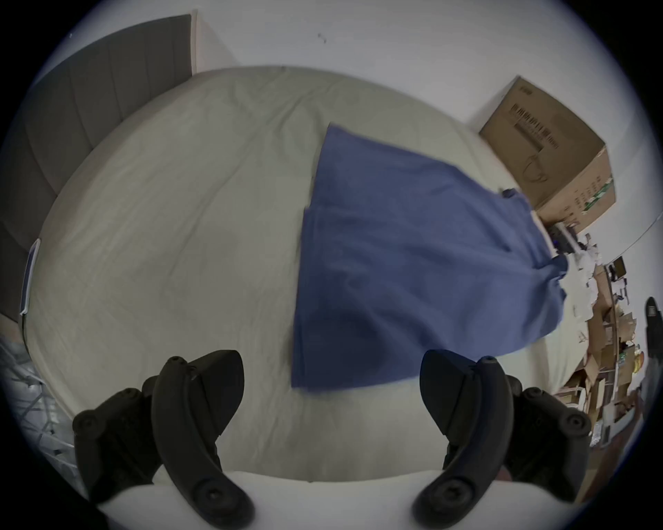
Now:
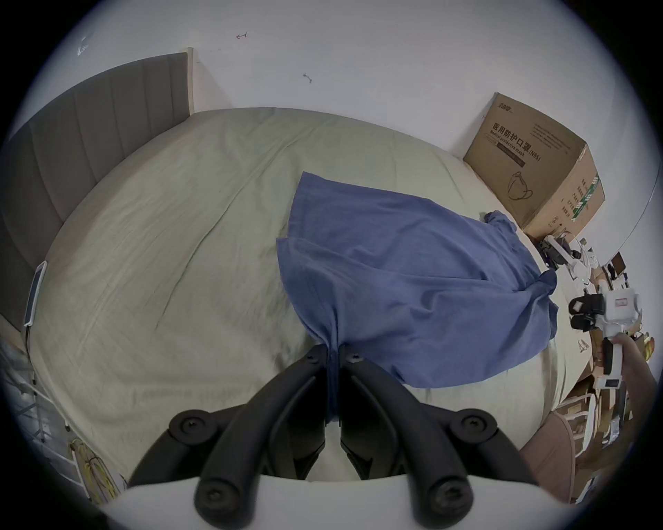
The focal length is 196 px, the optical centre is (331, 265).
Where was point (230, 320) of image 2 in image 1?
[253, 279]
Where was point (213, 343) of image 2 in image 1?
[234, 308]
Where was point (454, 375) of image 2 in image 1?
[482, 344]
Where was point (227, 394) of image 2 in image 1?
[252, 368]
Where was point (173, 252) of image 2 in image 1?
[181, 205]
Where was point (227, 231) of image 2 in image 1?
[246, 179]
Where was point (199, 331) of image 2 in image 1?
[215, 294]
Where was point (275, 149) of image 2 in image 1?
[292, 102]
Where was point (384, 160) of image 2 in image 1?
[406, 123]
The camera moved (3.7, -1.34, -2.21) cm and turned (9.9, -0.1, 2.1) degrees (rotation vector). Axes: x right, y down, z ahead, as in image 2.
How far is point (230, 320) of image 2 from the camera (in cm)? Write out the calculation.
Same point in image 1: (253, 279)
Lens distortion: too large to triangulate
Depth by eye ≈ 17.5 cm
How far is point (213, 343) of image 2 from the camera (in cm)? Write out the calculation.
Same point in image 1: (234, 308)
Lens distortion: too large to triangulate
Depth by eye ≈ 15.8 cm
